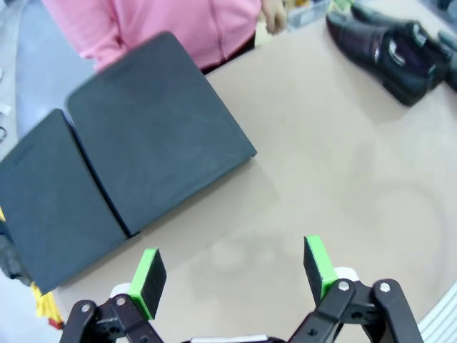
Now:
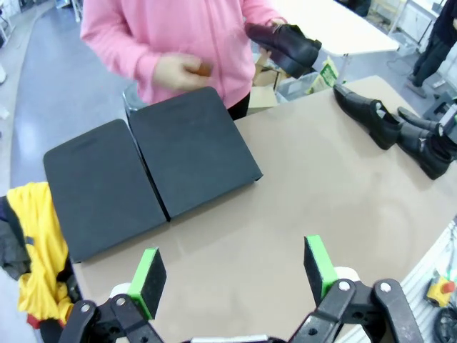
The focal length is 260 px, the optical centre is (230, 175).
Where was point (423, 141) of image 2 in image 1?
out of view
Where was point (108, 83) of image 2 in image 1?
hidden
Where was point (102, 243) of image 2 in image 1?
[63, 273]
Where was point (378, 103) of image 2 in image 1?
[415, 25]
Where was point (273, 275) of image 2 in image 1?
[285, 294]
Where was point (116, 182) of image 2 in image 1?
[62, 195]
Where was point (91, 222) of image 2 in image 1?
[47, 249]
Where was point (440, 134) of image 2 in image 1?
out of view
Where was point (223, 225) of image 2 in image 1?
[212, 229]
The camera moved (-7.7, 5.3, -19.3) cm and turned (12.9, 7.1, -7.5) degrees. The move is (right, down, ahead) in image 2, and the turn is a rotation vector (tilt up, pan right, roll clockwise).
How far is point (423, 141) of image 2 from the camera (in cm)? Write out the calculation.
Same point in image 1: out of view, so can't triangulate
Depth: about 63.6 cm
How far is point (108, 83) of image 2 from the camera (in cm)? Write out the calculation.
Same point in image 1: hidden, so can't triangulate
Depth: about 215.6 cm
